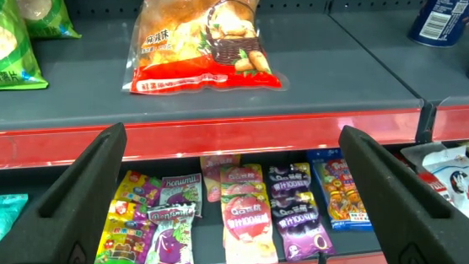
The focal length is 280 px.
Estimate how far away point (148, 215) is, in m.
0.656
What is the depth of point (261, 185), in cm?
70.8
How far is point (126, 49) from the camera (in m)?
0.416
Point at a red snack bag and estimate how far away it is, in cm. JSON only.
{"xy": [196, 49], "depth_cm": 31.2}
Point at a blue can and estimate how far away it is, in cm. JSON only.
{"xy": [447, 11], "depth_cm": 39.6}
